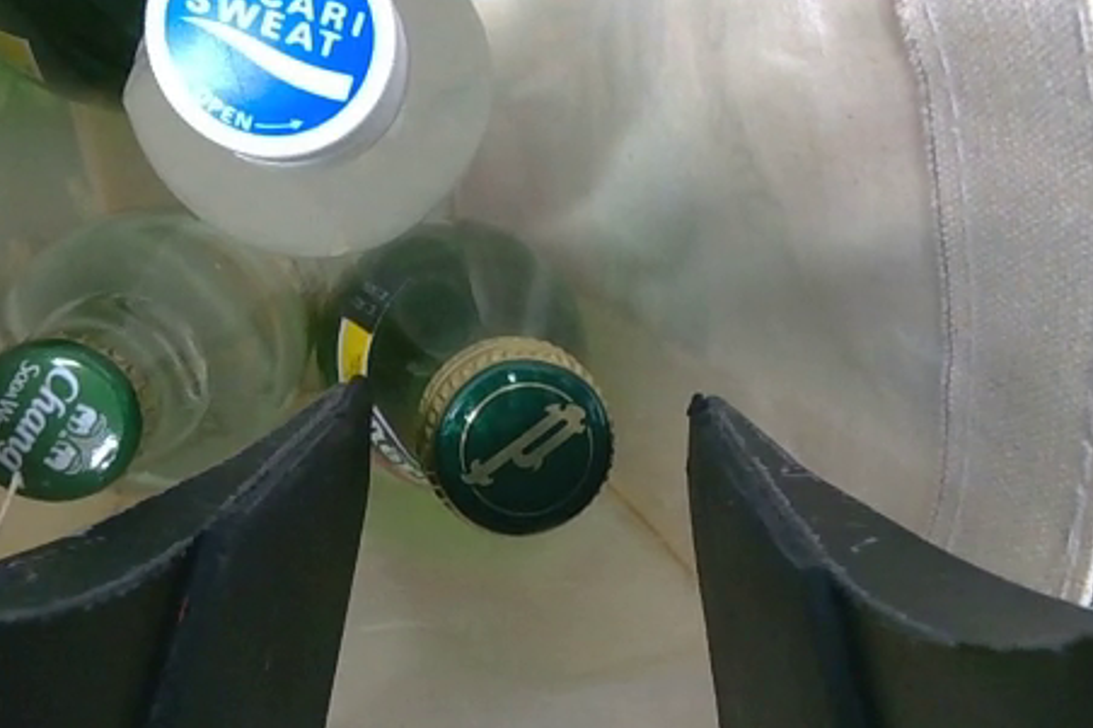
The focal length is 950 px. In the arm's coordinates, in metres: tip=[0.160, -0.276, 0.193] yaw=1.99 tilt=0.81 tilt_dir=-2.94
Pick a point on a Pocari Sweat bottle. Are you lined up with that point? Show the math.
Pocari Sweat bottle: at (310, 81)
Where the gripper would land if it went straight down: (529, 410)
Gap right in the picture ~ -0.030 m
Gap up in the picture ~ 0.047 m
Picture right, in the arm's axes = (cos(yaw), sin(yaw)) = (cos(1.99), sin(1.99)) = (-0.407, 0.913)
Picture up, in the arm's axes = (-sin(yaw), cos(yaw)) = (-0.913, -0.407)
Move = gap right * picture right + gap up * picture up = -0.030 * (-0.407, 0.913) + 0.047 * (-0.913, -0.407) = (-0.031, -0.047) m
Goal = tip + move = (0.160, -0.276) + (-0.031, -0.047) = (0.129, -0.323) m
Distance to move = sqrt((-0.031)**2 + (-0.047)**2) = 0.056 m
Lined up (within 0.02 m)? 0.056 >= 0.02, so no
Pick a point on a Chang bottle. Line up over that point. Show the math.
Chang bottle: at (477, 412)
Where the gripper would land if it went straight down: (529, 410)
Gap right in the picture ~ -0.010 m
Gap up in the picture ~ 0.004 m
Picture right, in the arm's axes = (cos(yaw), sin(yaw)) = (cos(1.99), sin(1.99)) = (-0.407, 0.913)
Picture up, in the arm's axes = (-sin(yaw), cos(yaw)) = (-0.913, -0.407)
Move = gap right * picture right + gap up * picture up = -0.010 * (-0.407, 0.913) + 0.004 * (-0.913, -0.407) = (0.000, -0.011) m
Goal = tip + move = (0.160, -0.276) + (0.000, -0.011) = (0.160, -0.287) m
Distance to move = sqrt(0.000**2 + (-0.011)**2) = 0.011 m
Lined up to begin with (within 0.02 m)? 0.011 < 0.02, so yes
